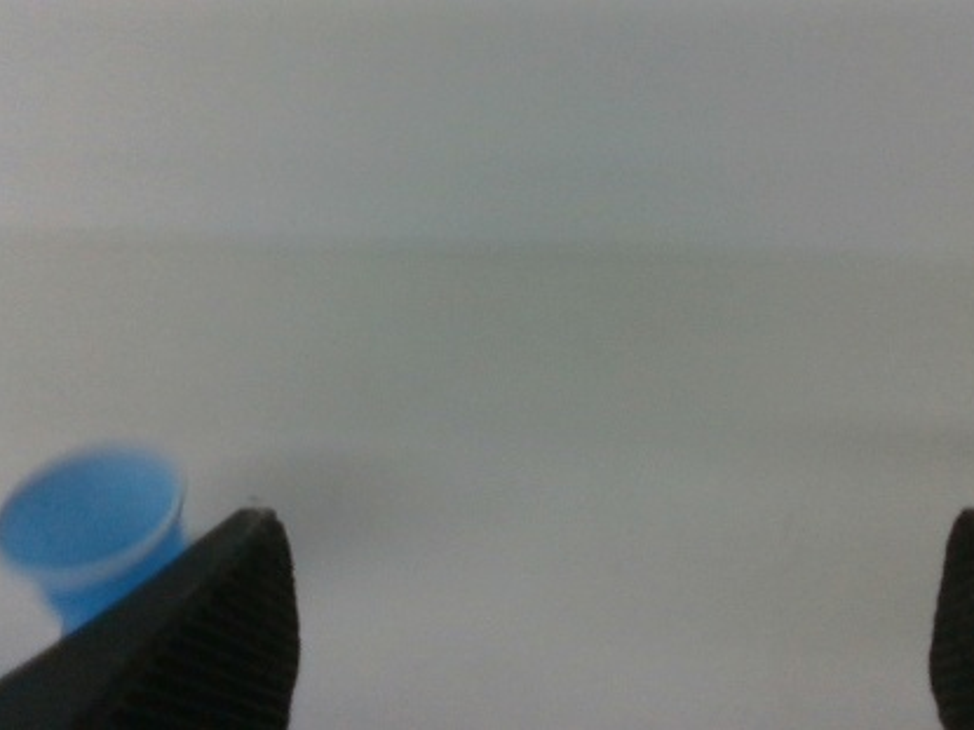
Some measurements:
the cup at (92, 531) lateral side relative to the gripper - left
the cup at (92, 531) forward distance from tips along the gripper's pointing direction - 0.272 m
